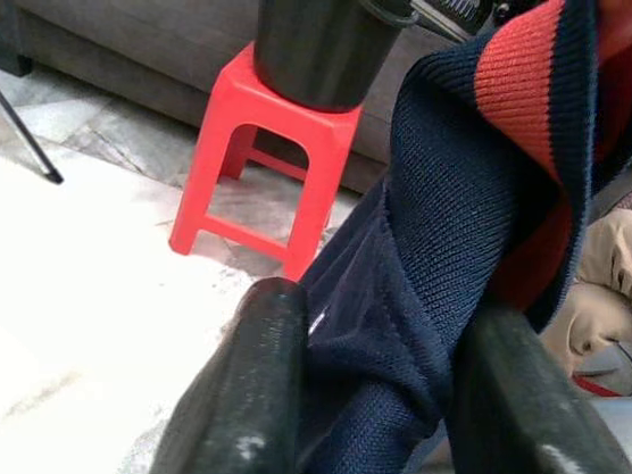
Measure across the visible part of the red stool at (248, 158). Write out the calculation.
Real size ≈ 27.8 cm
Edges: (198, 143), (336, 186)
Size in the image = √((336 − 198)² + (186 − 143)²) = 145 px
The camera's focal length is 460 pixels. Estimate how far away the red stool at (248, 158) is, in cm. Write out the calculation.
Depth = focal length × real size / size in the image = 460 × 27.8 / 145 = 88.2 cm
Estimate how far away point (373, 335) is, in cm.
7.4
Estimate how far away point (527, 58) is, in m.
0.06
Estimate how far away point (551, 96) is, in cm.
6.1
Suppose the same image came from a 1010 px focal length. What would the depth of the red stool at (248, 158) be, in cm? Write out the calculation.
Depth = focal length × real size / size in the image = 1010 × 27.8 / 145 = 193.6 cm
